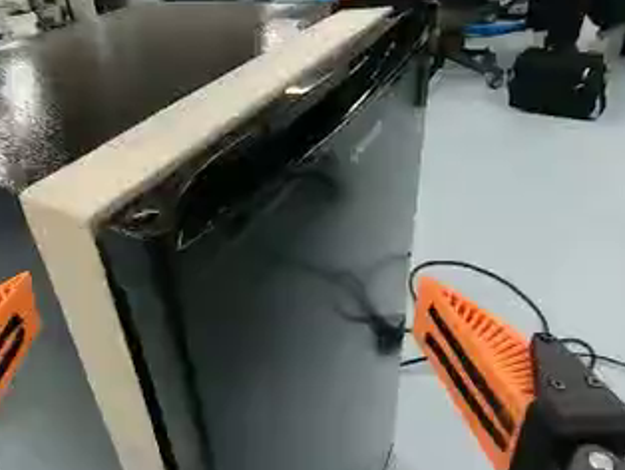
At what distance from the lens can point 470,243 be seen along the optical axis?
1.508 meters

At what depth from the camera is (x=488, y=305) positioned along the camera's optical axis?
1.306 meters

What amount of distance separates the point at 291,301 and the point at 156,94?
0.549ft

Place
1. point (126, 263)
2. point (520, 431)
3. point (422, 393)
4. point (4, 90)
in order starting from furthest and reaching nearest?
1. point (422, 393)
2. point (4, 90)
3. point (126, 263)
4. point (520, 431)

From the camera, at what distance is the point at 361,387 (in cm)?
58.1

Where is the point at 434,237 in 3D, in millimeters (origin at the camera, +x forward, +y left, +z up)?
(1530, -357, -2)

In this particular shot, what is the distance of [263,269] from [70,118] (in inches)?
6.13

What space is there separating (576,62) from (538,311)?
4.392 feet

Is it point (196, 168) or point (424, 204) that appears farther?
point (424, 204)

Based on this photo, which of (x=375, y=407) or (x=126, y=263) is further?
(x=375, y=407)

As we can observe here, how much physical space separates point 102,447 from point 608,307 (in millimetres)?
1283

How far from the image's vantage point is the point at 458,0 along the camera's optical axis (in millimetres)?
2410

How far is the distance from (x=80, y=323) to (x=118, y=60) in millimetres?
245

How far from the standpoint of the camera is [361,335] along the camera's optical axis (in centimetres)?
52.5

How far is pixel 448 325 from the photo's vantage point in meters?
0.168

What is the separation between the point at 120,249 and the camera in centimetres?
19.4

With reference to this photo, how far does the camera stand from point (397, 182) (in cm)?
51.4

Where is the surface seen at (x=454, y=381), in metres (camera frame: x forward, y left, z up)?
(0.169, -0.044, -0.046)

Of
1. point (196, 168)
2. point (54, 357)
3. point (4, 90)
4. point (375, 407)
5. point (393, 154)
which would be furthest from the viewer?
point (375, 407)

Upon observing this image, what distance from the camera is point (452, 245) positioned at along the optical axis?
4.917ft

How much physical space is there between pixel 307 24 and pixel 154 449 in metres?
0.384

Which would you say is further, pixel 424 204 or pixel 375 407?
pixel 424 204

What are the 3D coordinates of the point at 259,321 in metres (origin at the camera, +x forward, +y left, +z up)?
(0.283, 0.032, -0.050)
